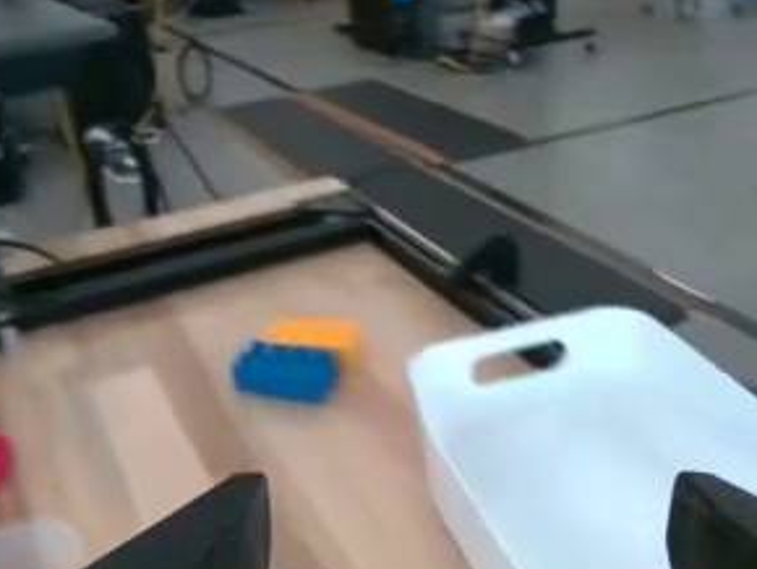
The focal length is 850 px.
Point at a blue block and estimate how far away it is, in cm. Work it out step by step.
Position in the image: (291, 374)
Edge pixels: (233, 367), (336, 379)
Apparent size = sqrt((336 - 233)^2 + (379 - 367)^2) = 104 px
Physical size ≈ 7.1 cm
Depth = focal length * physical size / apparent size = 850 * 7.1 / 104 = 58.0 cm
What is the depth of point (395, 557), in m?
0.428
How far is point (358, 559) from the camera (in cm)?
42.8
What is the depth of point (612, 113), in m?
4.165
